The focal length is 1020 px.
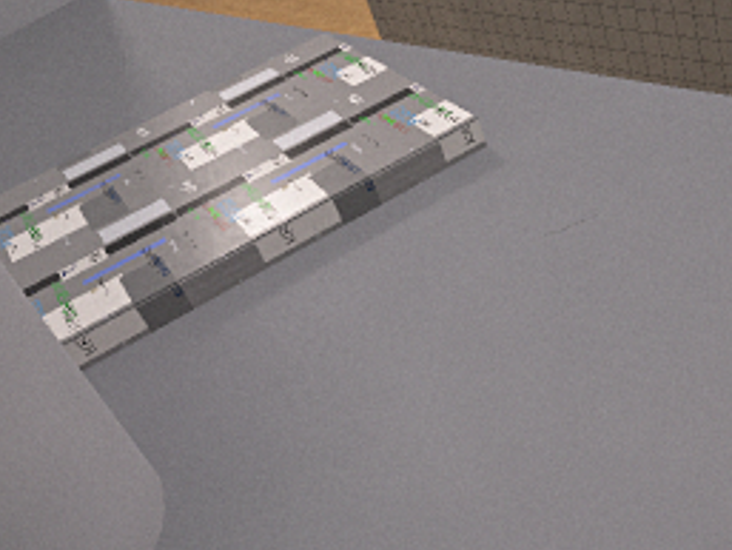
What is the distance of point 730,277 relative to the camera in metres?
0.275

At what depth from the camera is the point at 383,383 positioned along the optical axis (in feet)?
0.968

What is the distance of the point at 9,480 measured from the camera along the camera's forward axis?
238mm

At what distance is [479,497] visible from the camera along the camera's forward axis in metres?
0.245

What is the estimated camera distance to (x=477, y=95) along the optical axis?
0.427m

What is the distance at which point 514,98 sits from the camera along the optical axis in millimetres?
413

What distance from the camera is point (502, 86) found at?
42.5 cm

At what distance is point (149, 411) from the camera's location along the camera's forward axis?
327mm

